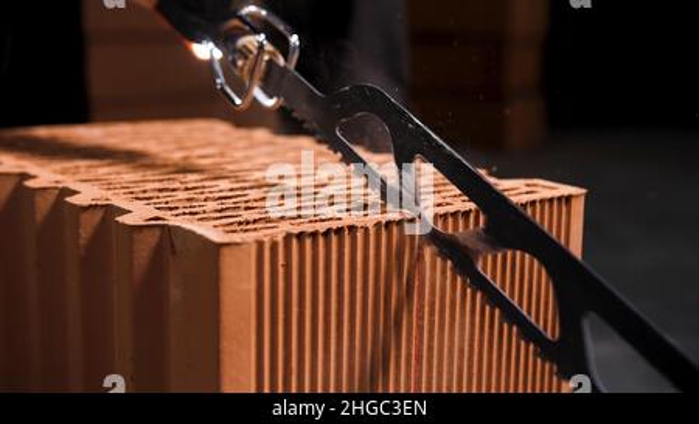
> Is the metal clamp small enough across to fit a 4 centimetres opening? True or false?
false
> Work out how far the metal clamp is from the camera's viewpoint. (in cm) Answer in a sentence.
It's 100.3 centimetres away.
